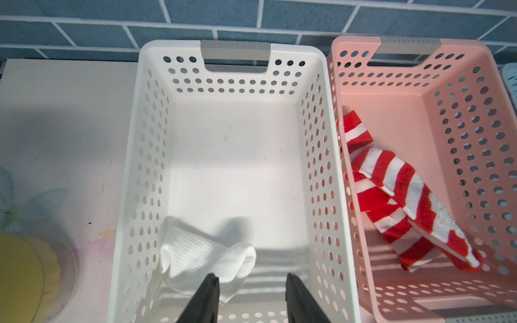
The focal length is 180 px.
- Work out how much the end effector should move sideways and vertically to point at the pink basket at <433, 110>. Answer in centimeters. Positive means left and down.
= (-29.2, -4.1)
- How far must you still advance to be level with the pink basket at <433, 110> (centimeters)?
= 24.0
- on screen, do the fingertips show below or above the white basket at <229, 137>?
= below
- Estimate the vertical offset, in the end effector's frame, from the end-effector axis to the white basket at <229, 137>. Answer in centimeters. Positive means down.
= -1.0
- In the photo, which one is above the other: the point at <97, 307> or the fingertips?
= the fingertips
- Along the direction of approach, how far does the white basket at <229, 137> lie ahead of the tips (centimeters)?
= 20.0
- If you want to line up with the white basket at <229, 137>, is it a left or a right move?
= left
